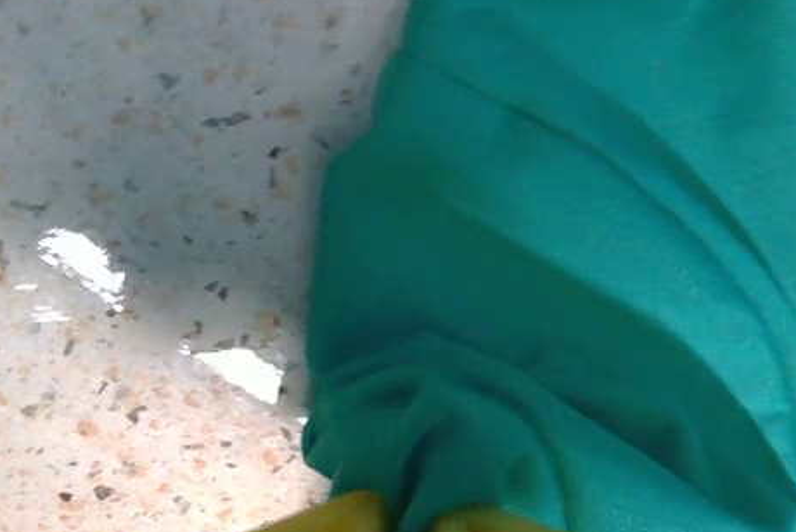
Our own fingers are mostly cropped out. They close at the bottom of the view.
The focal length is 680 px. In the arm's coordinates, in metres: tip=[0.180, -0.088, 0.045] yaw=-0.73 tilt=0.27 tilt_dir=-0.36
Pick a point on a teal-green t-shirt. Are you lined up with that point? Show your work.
Teal-green t-shirt: pixel (675, 212)
Going straight down, the gripper lands at: (361, 398)
Gap right in the image ≈ 0.057 m
Gap up in the image ≈ 0.032 m
Image right, in the arm's axes = (cos(yaw), sin(yaw)) = (cos(-0.73), sin(-0.73)) = (0.745, -0.667)
Image up, in the arm's axes = (-sin(yaw), cos(yaw)) = (0.667, 0.745)
Move = gap right * image right + gap up * image up = 0.057 * (0.745, -0.667) + 0.032 * (0.667, 0.745) = (0.064, -0.014) m
Goal = tip + move = (0.180, -0.088) + (0.064, -0.014) = (0.244, -0.102) m
Length of the move = sqrt(0.064^2 + (-0.014)^2) = 0.066 m
Lined up (within 0.02 m)? 0.066 >= 0.02, so no
